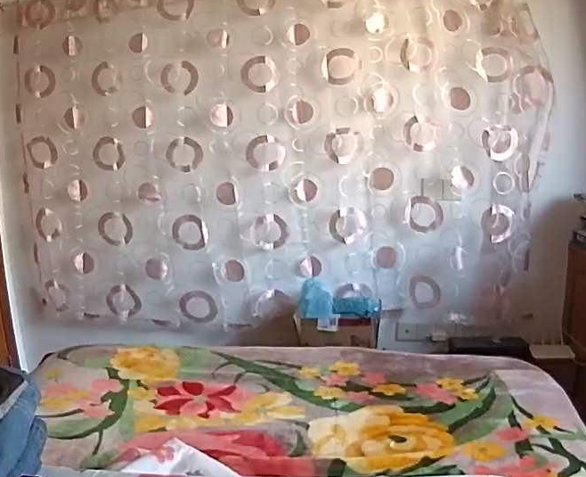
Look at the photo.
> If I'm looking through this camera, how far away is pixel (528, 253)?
About 2.10m.
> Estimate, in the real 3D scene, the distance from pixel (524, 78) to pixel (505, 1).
About 0.32m.
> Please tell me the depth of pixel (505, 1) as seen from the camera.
About 1.97m.
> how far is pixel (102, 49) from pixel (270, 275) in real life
About 1.13m.
